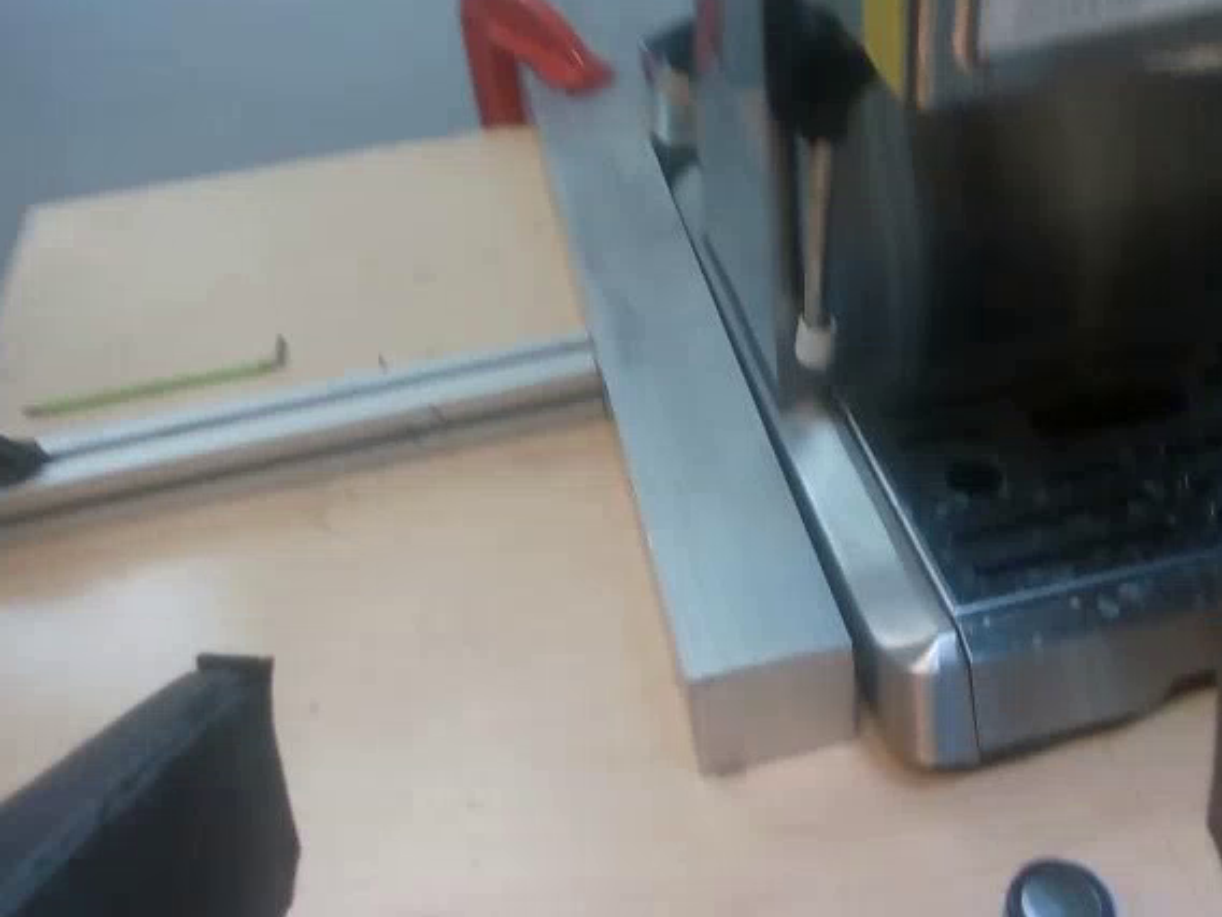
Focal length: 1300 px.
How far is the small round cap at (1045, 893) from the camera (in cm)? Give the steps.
Real size: about 2.4 cm
Edge pixels: (1005, 893), (1111, 893)
Size in pixels = 1111 - 1005 = 106 px
Distance from the camera = focal length * real size / size in pixels = 1300 * 2.4 / 106 = 29.4 cm
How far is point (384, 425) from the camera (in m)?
0.53
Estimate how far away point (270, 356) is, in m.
0.60
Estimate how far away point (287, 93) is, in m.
0.80
